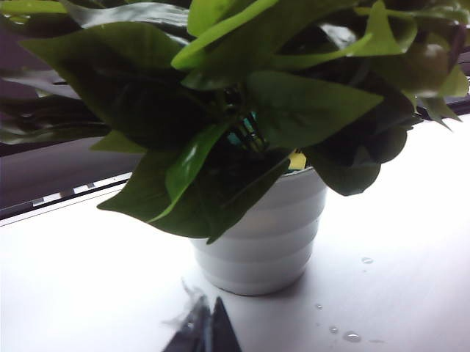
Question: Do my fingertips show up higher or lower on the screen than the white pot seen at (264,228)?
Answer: Lower.

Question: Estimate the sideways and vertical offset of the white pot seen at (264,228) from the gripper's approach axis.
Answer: 2.6 centimeters right, 8.1 centimeters down.

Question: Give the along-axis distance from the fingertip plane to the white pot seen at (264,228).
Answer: About 14.2 centimeters.

